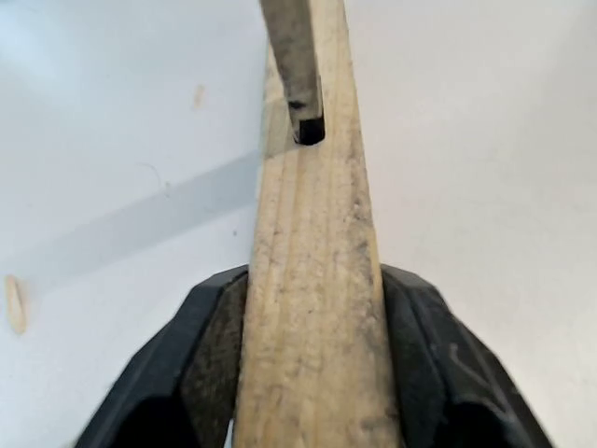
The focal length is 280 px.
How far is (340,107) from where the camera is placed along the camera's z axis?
0.10 metres

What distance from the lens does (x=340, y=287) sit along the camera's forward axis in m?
0.08

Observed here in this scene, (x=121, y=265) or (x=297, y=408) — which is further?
(x=121, y=265)

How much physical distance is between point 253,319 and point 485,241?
0.09m

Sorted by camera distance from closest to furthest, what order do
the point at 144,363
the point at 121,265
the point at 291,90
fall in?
the point at 144,363 → the point at 291,90 → the point at 121,265

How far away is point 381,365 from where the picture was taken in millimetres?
70

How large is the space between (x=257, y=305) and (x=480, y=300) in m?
0.07

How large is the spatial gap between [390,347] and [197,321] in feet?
0.16

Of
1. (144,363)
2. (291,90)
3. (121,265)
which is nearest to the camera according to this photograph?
(144,363)

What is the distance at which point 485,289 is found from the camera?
98mm

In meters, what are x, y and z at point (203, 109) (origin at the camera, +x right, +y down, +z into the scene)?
(-0.052, -0.068, 0.142)

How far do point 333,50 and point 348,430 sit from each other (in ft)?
0.42

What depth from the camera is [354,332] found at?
2.91 inches

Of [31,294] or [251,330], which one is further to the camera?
[31,294]

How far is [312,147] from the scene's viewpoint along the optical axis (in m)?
0.10

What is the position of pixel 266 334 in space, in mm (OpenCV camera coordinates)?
(-11, 24, 77)

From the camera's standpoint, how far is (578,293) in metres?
0.09

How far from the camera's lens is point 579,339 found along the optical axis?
0.290ft

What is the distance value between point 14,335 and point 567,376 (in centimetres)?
20.6

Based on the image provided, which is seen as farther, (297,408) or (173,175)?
(173,175)

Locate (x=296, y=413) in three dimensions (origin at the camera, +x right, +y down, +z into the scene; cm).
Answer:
(-0.3, 4.0, 6.8)

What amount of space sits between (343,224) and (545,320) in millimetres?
73

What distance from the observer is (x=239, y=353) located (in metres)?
0.08
